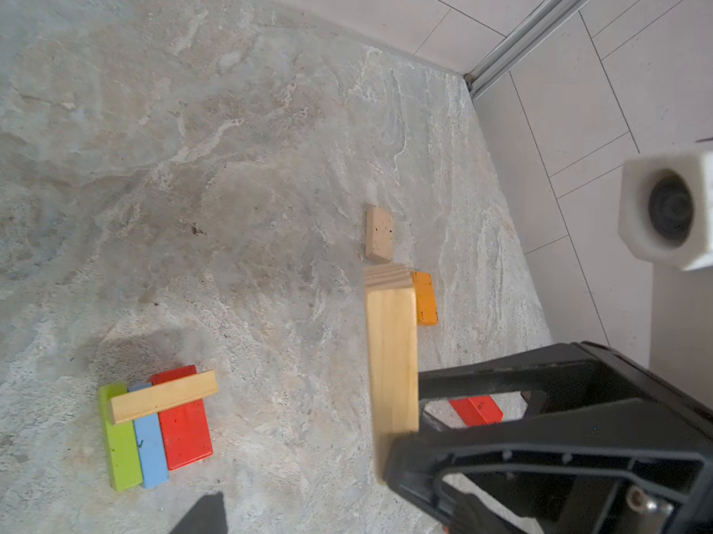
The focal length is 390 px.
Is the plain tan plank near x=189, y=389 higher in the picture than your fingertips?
Yes.

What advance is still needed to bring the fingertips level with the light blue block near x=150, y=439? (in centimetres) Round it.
Roughly 13 cm.

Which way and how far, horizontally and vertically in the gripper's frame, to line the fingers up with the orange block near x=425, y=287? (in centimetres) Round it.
Right: 11 cm and down: 12 cm.

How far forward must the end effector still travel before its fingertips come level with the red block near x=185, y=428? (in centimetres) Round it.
Roughly 14 cm.

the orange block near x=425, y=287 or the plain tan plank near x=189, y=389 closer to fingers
The plain tan plank.

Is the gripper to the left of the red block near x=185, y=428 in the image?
No.

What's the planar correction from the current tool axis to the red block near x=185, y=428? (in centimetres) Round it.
Left: 10 cm and down: 11 cm.

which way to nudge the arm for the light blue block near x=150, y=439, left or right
Left.

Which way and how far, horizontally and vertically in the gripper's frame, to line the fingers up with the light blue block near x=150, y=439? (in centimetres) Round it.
Left: 12 cm and down: 11 cm.

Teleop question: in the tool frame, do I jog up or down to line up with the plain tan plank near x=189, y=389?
Down.

